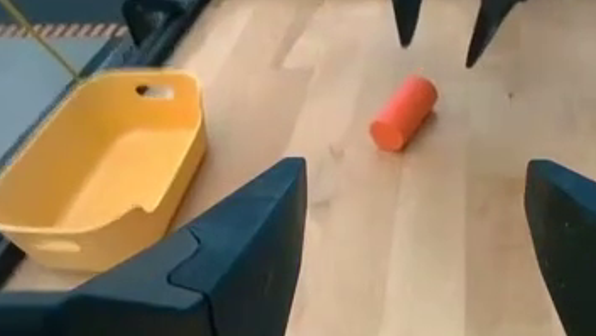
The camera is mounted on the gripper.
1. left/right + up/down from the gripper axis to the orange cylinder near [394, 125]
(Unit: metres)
0.009 right; 0.101 down
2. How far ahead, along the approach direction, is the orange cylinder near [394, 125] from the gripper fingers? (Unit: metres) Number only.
0.273
